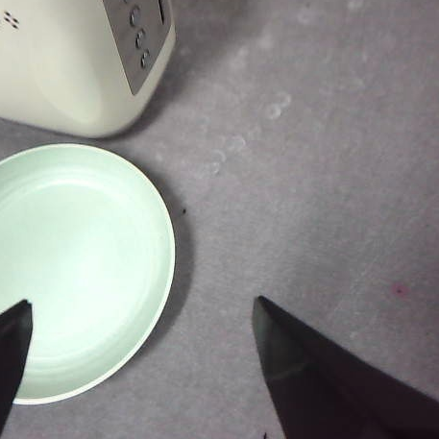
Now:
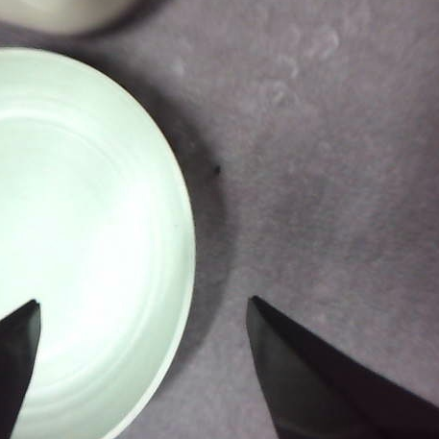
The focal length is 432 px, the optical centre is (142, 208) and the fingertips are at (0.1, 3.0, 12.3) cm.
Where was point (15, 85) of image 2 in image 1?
[61, 164]
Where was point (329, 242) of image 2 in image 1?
[251, 246]
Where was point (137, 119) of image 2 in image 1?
[138, 178]
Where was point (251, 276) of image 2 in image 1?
[207, 269]
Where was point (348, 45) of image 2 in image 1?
[251, 144]
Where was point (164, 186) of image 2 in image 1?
[155, 216]
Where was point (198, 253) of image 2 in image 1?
[176, 255]
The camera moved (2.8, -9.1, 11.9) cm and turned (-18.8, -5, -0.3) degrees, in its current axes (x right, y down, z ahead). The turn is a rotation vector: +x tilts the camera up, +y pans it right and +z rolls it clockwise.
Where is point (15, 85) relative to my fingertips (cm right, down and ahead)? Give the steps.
Match in image 1: (61, 164)
Lens distortion: small
Without the rotation = (61, 164) rotated by (18.8, 5, 0.3) degrees = (95, 11)
Parallax in x = 95 - 15 = 80 px
Pixels from centre = 95 - 142 = -47 px
Depth = (focal length * move right - pixels from centre * move ahead) / parallax = (432 * 2.8 - (-47) * 11.9) / 80 = (1209.6 - (-559.3)) / 80 = 1768.9 / 80 = 22.1 cm
Right of the camera = (x - centre x) * depth / focal length = (15 - 142) * 22.1 / 432 = -6.5 cm
Down from the camera = (y - centre y) * depth / focal length = (85 - 208) * 22.1 / 432 = -6.3 cm
From the fingertips = (right, down, depth) - fingertips = (-6.5, -6.3, 22.1) - (0.1, 3.0, 12.3) = (-6.6, -9.3, 9.8) cm
Is that point where the fingertips would close? no
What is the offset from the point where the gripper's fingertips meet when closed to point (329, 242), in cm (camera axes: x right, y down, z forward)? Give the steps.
Match in image 1: (251, 246)
Lens distortion: small
Without the rotation = (251, 246) rotated by (18.8, 5, 0.3) degrees = (296, 102)
Parallax in y = 102 - 242 = -140 px
Pixels from centre = 102 - 208 = -106 px
Depth = (focal length * move down - pixels from centre * move ahead) / parallax = (432 * (-9.1) - (-106) * 11.9) / (-140) = (-3931.2 - (-1261.4)) / (-140) = -2669.8 / (-140) = 19.1 cm
Right of the camera = (x - centre x) * depth / focal length = (329 - 142) * 19.1 / 432 = 8.3 cm
Down from the camera = (y - centre y) * depth / focal length = (242 - 208) * 19.1 / 432 = 1.5 cm
From the fingertips = (right, down, depth) - fingertips = (8.3, 1.5, 19.1) - (0.1, 3.0, 12.3) = (8.2, -1.5, 6.8) cm
Is that point where the fingertips would close? no
